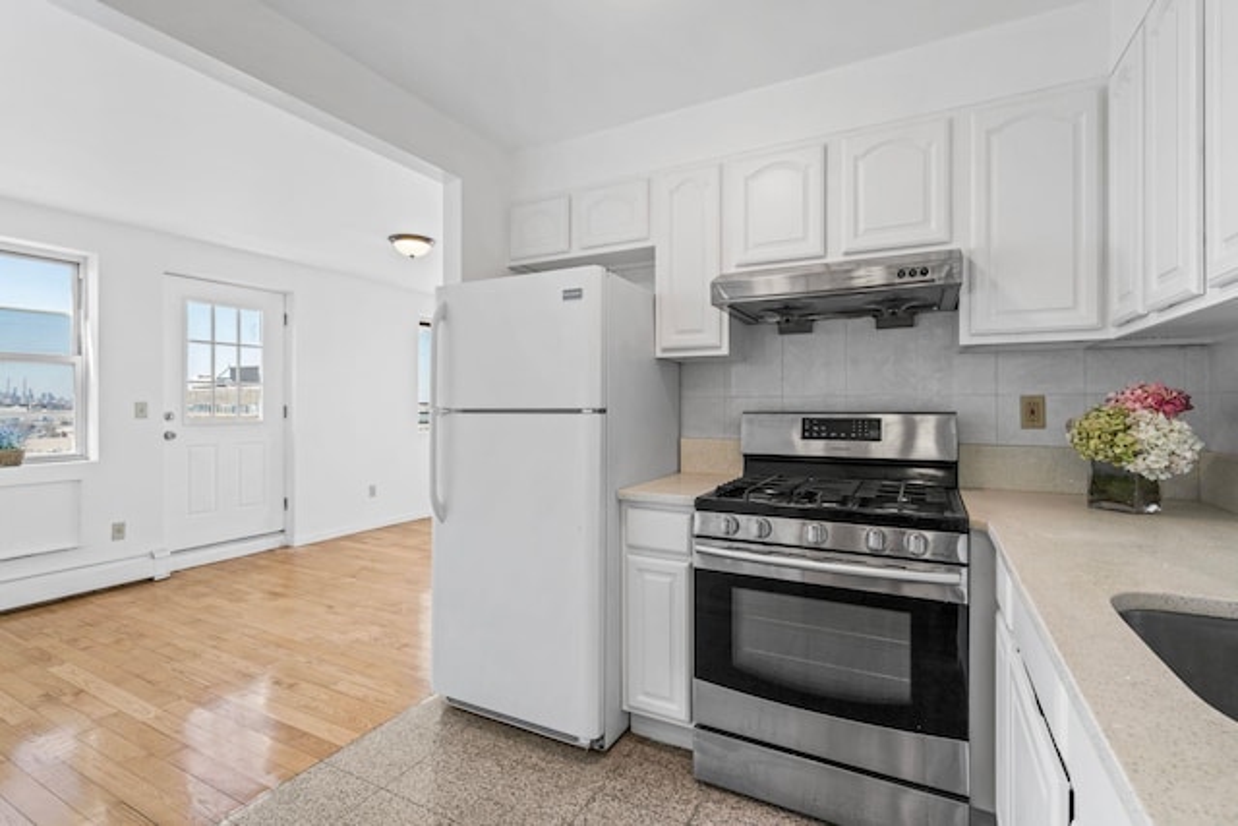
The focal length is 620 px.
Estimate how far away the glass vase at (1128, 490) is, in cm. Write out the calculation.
Edges: (1087, 484), (1161, 495)
True span ≈ 21.5 cm
Apparent span = sqrt((1161 - 1087)^2 + (495 - 484)^2) = 75 px
Depth = focal length * true span / apparent span = 620 * 21.5 / 75 = 177.7 cm
